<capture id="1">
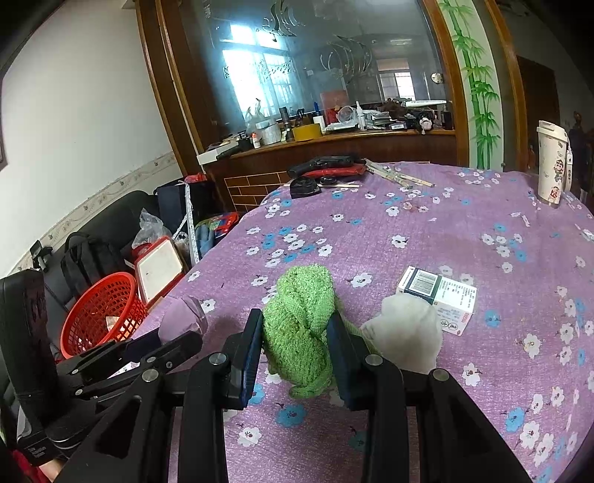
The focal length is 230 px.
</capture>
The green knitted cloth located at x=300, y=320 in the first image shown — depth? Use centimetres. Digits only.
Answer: 11.7
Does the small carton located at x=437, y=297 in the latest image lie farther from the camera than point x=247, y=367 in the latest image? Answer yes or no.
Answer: yes
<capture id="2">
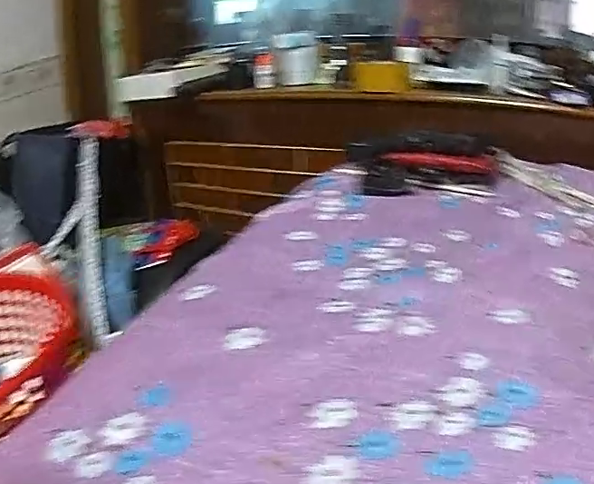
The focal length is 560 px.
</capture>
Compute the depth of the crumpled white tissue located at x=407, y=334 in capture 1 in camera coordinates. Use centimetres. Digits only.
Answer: 13.3
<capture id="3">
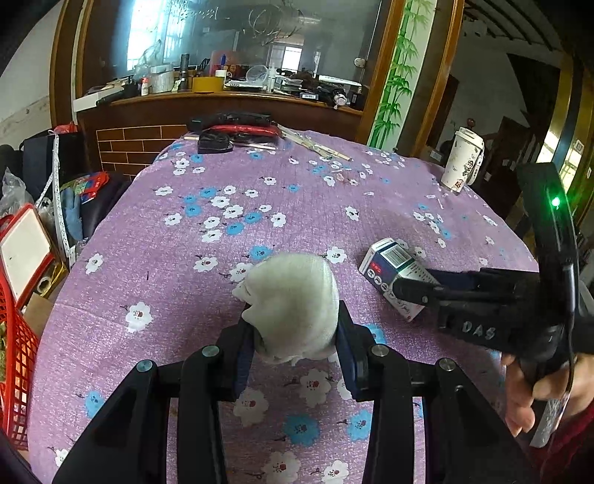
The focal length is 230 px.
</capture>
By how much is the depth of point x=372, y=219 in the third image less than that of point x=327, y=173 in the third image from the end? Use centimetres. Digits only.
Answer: 20.3
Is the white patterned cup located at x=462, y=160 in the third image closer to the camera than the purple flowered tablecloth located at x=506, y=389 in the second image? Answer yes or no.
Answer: no
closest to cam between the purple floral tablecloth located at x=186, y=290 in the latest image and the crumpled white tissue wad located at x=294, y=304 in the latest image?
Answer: crumpled white tissue wad
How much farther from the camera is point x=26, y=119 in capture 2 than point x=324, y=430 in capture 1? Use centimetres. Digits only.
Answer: 143.1
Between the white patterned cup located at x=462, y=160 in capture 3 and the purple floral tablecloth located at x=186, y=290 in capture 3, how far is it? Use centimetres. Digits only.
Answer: 66.0
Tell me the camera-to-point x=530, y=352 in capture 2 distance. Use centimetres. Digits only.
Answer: 34.3
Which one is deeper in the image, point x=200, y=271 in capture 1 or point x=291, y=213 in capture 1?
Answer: point x=291, y=213 in capture 1
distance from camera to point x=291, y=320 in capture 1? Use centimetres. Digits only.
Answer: 11.8
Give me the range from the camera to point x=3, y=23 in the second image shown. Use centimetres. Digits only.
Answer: 142.7
